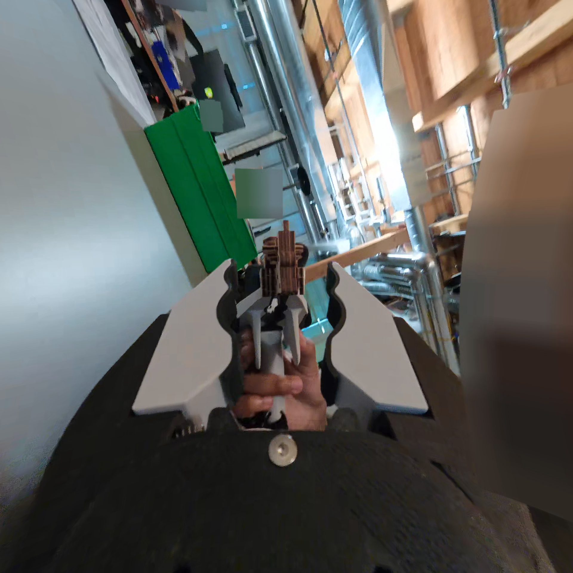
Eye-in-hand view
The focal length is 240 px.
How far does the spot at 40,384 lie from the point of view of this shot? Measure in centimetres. It's roughly 8.6 cm from the lens.
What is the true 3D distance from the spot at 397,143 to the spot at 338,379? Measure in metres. 3.029 m
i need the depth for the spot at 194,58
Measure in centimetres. About 489.7 cm.
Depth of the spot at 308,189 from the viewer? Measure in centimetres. Somewhere near 336.8 cm.
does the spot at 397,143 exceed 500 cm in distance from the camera No.
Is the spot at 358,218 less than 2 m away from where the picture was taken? No.
